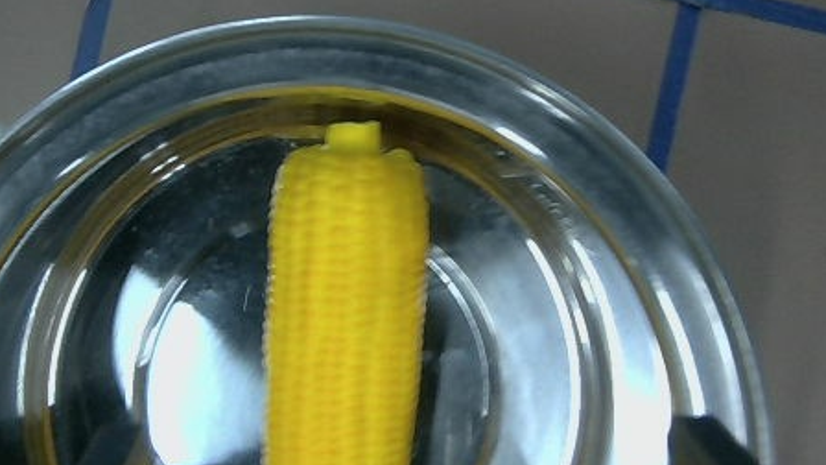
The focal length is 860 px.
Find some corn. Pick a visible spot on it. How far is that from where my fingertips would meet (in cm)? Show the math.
Where the fingertips would meet: pixel (403, 440), depth: about 16.0 cm
Corn: pixel (349, 222), depth: about 25.6 cm
Ahead = object depth - fingertip depth = 25.6 - 16.0 = 9.6 cm
Right of the fingertips: about -0.9 cm
Down from the fingertips: about -3.1 cm
Distance = sqrt(ahead^2 + right^2 + down^2) = sqrt(9.6^2 + (-0.9)^2 + (-3.1)^2) = 10.1 cm
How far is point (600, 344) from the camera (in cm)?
27.0
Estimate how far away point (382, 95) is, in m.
0.229
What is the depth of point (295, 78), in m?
0.226
